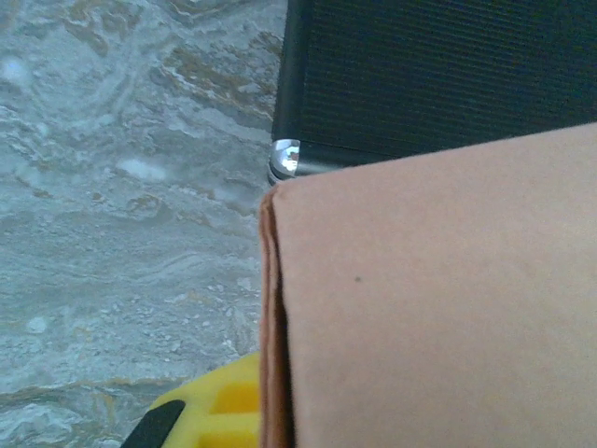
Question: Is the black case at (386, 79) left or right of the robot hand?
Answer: right

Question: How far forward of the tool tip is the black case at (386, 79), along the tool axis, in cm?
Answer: 16.4 cm

